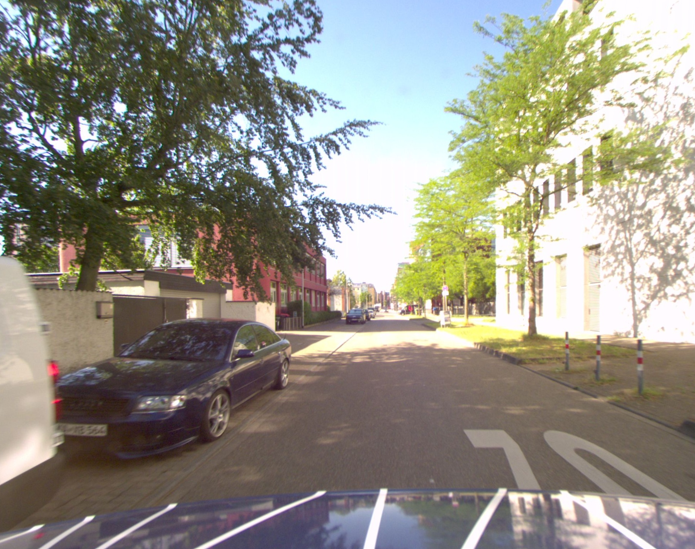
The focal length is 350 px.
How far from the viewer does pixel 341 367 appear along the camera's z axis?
33.0ft

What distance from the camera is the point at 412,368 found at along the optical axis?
32.4ft

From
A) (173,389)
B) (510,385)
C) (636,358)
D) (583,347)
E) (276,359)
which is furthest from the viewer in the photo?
(583,347)

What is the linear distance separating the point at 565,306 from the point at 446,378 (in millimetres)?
15033

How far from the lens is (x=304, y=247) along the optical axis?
26.4 ft

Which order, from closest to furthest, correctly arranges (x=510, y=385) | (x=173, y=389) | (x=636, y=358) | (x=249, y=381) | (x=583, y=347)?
(x=173, y=389) < (x=249, y=381) < (x=510, y=385) < (x=636, y=358) < (x=583, y=347)

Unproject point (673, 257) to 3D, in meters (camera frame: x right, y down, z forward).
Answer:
(11.53, -0.60, 11.40)

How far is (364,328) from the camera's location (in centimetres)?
2960

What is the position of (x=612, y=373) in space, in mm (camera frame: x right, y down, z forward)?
(6640, 2464, 7933)

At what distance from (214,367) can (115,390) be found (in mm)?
1108

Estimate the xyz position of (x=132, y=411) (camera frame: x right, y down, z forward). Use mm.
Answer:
(-2099, 1362, 3573)

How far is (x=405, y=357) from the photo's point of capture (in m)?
12.2

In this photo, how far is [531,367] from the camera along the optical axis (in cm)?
901

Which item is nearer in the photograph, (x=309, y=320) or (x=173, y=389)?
(x=173, y=389)

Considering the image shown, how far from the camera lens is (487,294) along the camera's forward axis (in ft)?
174

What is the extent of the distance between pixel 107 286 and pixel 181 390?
1023cm

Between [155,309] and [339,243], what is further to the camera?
[155,309]

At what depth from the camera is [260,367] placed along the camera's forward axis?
19.0ft

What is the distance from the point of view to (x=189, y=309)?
1206 cm

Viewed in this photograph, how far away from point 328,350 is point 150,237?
23.7ft

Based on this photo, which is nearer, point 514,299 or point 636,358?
point 636,358

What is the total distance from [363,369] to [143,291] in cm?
778

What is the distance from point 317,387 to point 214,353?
2238 mm
